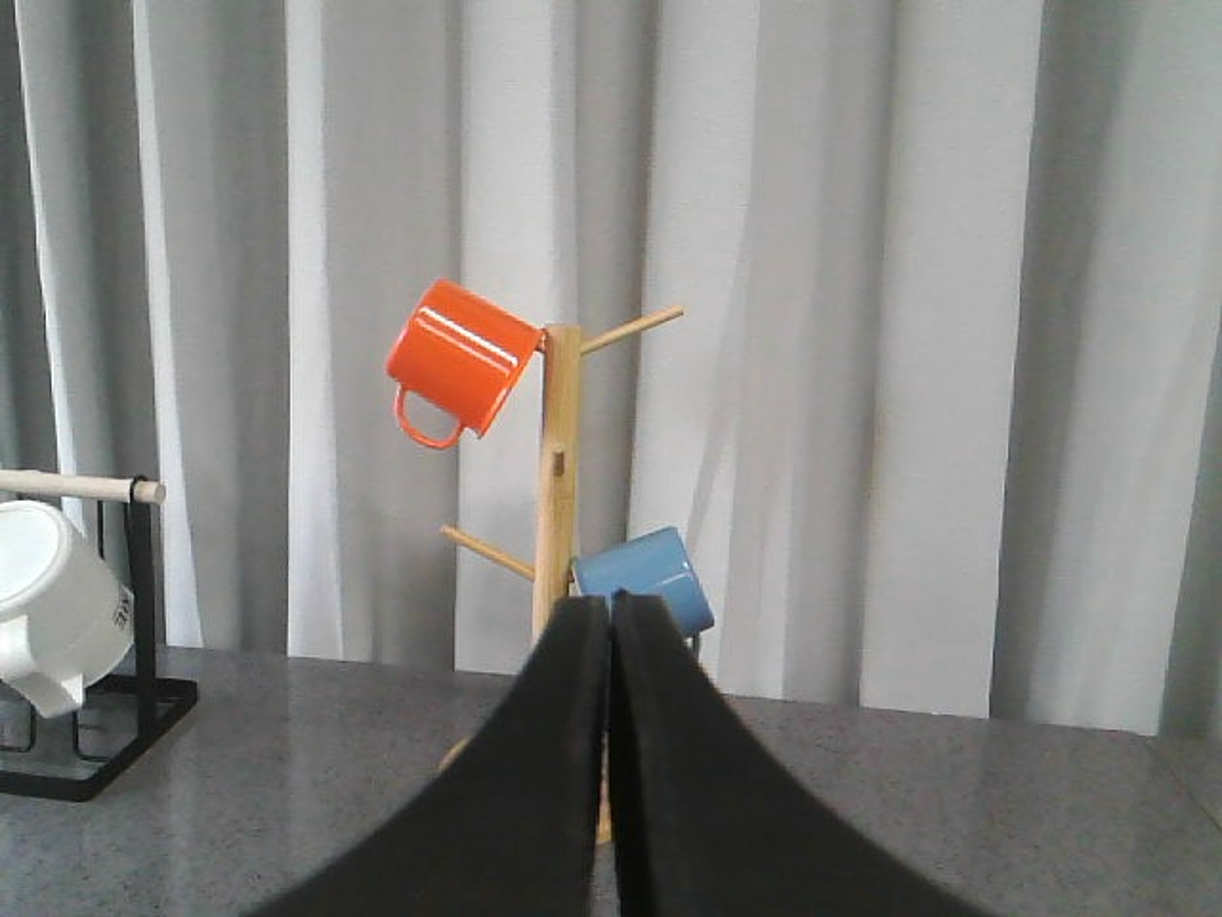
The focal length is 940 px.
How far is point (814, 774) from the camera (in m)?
0.62
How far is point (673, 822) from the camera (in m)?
0.07
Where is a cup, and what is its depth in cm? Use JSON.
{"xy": [461, 354], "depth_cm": 49.8}
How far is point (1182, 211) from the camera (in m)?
0.61
